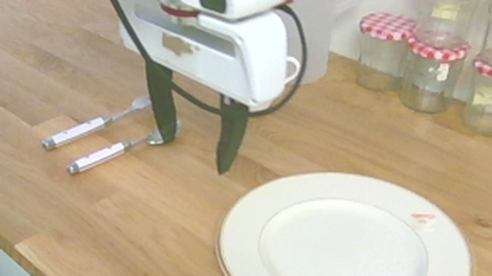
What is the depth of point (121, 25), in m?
0.667
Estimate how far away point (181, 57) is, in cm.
61.7
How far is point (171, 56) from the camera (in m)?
0.627
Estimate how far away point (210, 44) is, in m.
0.581
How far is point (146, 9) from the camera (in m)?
0.629
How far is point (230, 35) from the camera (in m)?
0.561
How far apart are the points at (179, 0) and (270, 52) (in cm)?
8.8
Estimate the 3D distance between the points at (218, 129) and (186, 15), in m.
0.112
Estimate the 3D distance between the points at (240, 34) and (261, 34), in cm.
1.8
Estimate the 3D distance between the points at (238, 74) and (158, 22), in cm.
10.9
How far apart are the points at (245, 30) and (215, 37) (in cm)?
5.0
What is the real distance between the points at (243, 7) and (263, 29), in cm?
2.9
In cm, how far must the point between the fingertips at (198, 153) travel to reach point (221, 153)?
5.5
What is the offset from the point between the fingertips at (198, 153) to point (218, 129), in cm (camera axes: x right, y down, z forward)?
2.1, -1.6, -6.1
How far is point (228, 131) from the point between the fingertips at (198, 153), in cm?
7.8
